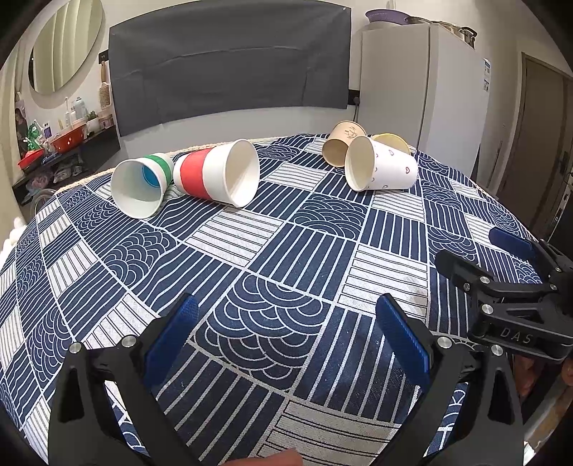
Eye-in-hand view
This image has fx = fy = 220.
Measured from the camera, the closer of the spot at pixel (260, 279) and the spot at pixel (193, 408) is the spot at pixel (193, 408).
When the spot at pixel (369, 184) and the spot at pixel (343, 404) are compared by camera distance, the farther is the spot at pixel (369, 184).
Relative to the camera, the spot at pixel (267, 239) sits at a depth of 8.1 inches.
Looking through the camera, the spot at pixel (342, 139) is about 12.4 inches away.
The depth of the spot at pixel (301, 416) is 3.5 inches.
The real-world distance between the spot at pixel (369, 184) and the spot at pixel (260, 279) is approximately 6.9 inches.
